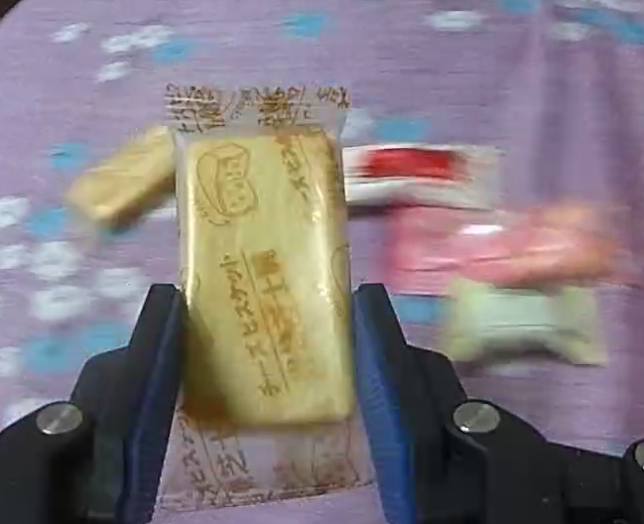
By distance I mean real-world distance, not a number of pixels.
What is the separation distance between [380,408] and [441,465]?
16mm

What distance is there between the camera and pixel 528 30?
303mm

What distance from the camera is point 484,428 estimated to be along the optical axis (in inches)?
3.28

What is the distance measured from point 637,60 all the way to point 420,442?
275mm

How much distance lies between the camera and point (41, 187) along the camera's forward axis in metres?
0.309

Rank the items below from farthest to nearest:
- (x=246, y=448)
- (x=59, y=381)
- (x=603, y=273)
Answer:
(x=59, y=381) → (x=603, y=273) → (x=246, y=448)

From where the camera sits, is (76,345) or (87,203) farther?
(87,203)

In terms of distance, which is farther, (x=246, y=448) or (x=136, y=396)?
(x=246, y=448)

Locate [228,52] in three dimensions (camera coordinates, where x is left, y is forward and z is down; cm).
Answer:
(5.5, 34.6, -12.5)

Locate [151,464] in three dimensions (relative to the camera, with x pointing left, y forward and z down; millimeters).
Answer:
(24, 84, 31)

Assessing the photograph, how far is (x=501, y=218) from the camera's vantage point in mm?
226

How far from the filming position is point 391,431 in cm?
8.7

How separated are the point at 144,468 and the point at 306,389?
4.2cm

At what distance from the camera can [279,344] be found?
118 millimetres

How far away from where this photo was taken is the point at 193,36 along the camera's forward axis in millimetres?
363

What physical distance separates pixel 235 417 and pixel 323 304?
28mm

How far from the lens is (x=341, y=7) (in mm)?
352

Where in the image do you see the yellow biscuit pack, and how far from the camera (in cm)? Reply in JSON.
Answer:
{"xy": [262, 278], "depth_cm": 12.2}
